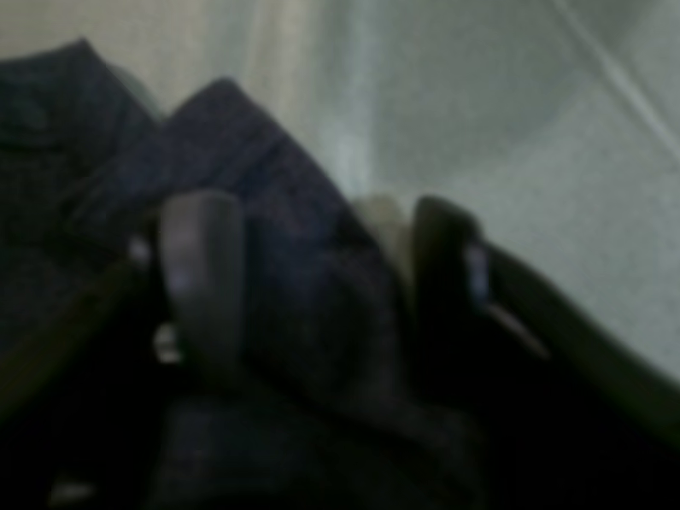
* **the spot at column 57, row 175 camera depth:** 119 millimetres
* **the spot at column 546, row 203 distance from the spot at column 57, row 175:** 122 millimetres
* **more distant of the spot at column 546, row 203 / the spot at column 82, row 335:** the spot at column 546, row 203
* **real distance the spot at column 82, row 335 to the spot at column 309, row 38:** 94 millimetres
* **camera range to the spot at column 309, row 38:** 125 millimetres
